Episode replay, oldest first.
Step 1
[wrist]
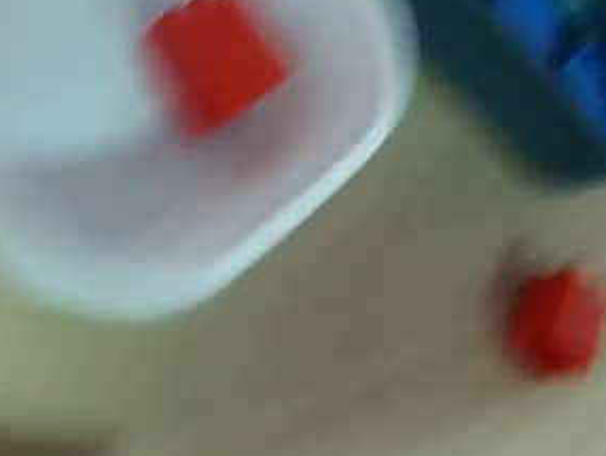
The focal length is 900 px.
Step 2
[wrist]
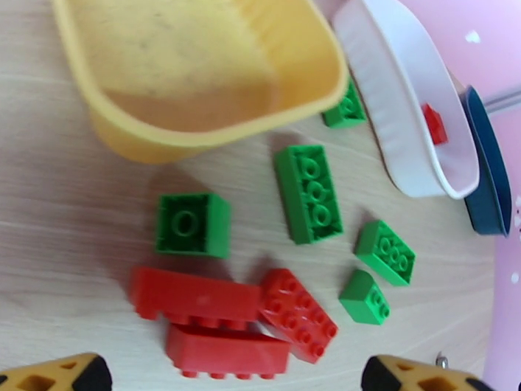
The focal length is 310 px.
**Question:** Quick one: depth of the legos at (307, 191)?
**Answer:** Seen from the camera, the legos at (307, 191) lies at a depth of 19.7cm.

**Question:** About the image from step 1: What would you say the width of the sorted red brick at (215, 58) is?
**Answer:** The real-world width of the sorted red brick at (215, 58) is close to 4.0cm.

